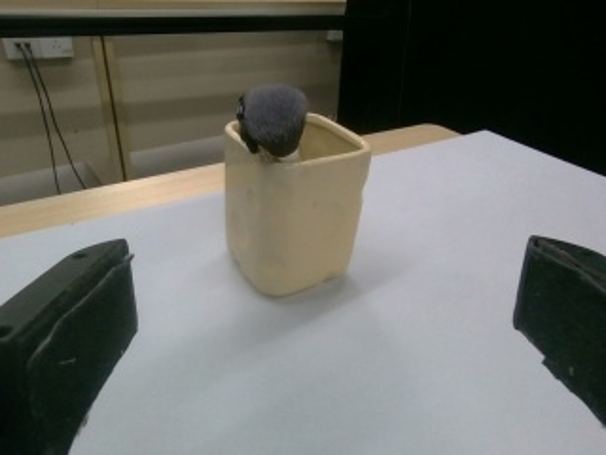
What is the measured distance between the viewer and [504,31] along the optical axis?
1.08 meters

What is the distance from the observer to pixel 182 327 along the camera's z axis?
266mm

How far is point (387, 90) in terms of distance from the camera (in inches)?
57.56

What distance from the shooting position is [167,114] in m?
1.45

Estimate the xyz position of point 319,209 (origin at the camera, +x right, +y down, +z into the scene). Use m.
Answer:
(0.010, -0.011, 0.262)

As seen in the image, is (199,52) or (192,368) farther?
(199,52)

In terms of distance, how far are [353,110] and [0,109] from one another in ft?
3.59

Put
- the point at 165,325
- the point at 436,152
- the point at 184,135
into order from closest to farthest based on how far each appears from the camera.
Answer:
the point at 165,325, the point at 436,152, the point at 184,135

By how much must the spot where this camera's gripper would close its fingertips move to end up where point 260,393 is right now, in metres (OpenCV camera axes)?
(-0.030, 0.088, 0.119)

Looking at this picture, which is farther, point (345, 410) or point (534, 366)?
point (534, 366)

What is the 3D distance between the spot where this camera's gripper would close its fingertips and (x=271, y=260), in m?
0.16

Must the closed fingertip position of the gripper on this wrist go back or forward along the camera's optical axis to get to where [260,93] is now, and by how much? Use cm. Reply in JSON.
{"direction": "forward", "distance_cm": 9.6}

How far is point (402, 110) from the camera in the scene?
150.8 cm

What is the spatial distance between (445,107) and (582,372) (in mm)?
1364

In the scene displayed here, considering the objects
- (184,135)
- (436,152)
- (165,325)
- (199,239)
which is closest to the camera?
(165,325)

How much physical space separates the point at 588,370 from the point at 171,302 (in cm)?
25.4

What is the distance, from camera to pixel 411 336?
0.919ft

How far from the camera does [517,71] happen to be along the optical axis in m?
1.07

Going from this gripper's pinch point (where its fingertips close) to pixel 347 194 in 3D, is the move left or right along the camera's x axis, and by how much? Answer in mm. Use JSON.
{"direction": "right", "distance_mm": 24}

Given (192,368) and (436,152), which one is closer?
(192,368)

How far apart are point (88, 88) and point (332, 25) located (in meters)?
0.78

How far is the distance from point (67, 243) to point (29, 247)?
28 millimetres

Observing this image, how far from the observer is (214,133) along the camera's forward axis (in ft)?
5.28

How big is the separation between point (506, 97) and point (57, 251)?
3.784 feet

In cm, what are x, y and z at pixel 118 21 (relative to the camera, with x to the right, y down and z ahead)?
(-41.0, -45.6, 88.2)

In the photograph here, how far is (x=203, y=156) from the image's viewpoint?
1699mm

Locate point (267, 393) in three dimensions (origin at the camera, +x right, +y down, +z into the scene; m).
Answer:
(-0.020, 0.095, 0.233)
